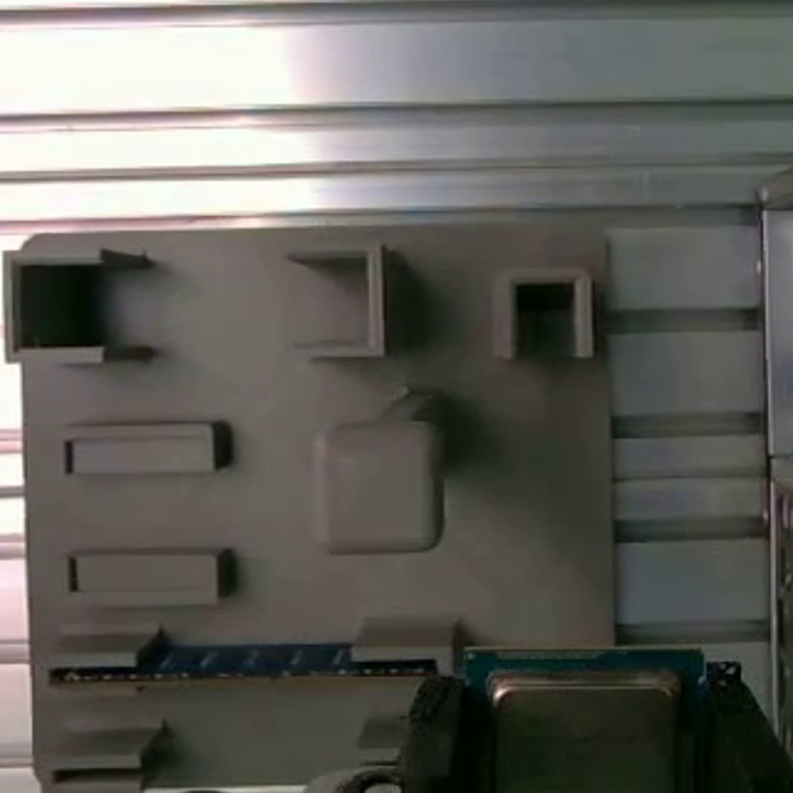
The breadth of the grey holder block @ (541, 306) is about 1.3 inches.
